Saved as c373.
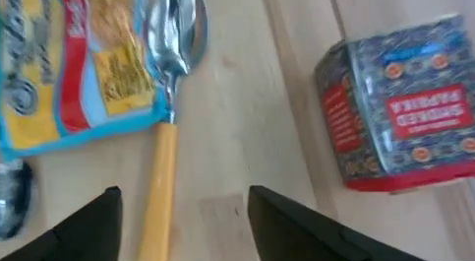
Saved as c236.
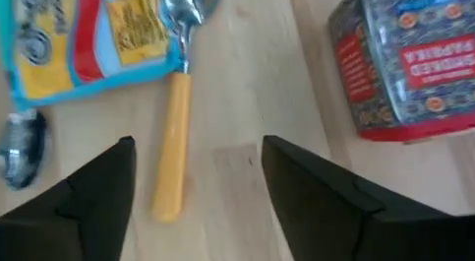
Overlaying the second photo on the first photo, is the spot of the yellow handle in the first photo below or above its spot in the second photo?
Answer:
below
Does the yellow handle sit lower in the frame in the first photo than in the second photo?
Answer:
yes
